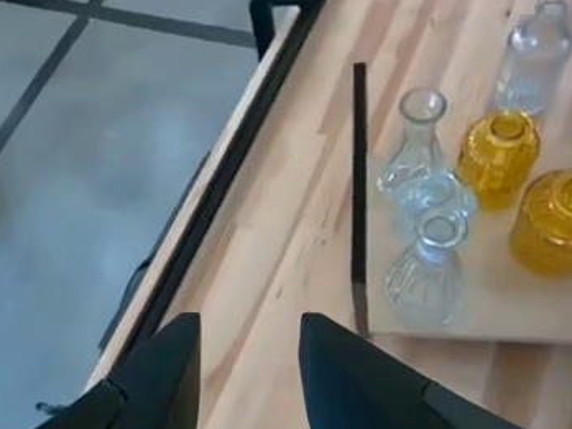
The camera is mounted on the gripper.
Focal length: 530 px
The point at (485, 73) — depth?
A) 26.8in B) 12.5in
A
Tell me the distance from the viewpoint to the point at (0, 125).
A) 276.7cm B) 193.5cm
B
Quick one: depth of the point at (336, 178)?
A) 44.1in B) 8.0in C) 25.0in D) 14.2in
C
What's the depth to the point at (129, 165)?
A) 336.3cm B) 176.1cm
B
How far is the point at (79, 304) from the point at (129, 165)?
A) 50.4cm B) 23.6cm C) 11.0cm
A
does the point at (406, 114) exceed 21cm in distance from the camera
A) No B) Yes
B
